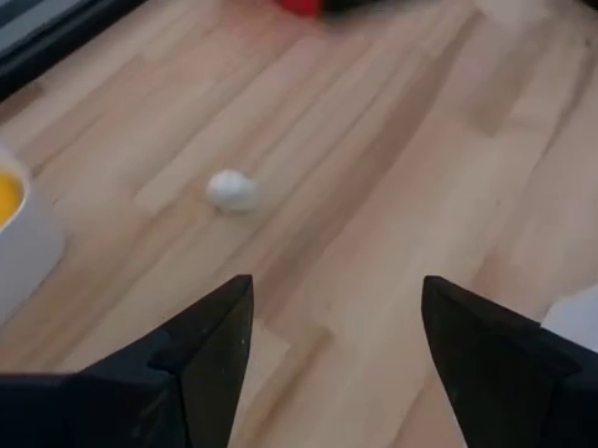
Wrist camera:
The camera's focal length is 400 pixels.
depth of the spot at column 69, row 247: 286 mm
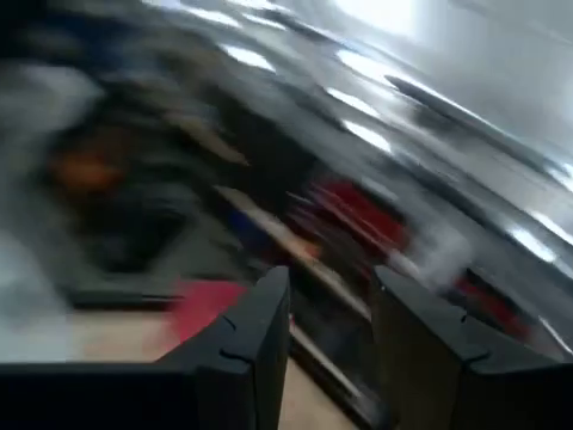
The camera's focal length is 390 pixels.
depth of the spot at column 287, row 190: 3655 mm
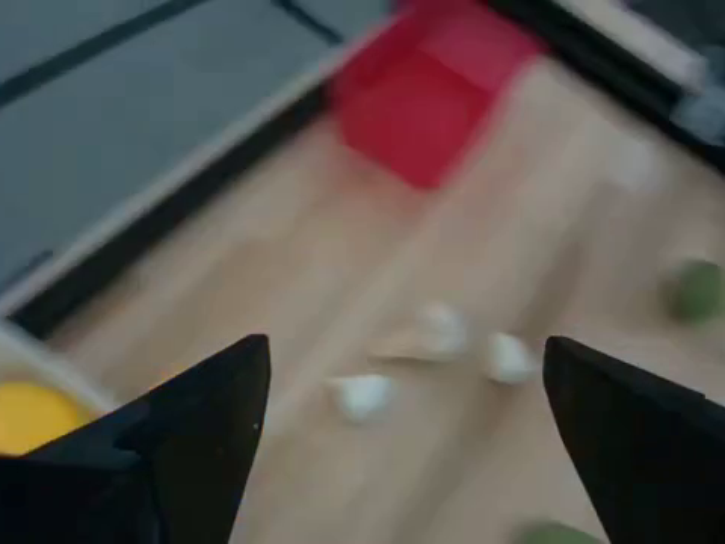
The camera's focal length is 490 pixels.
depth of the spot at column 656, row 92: 551 mm
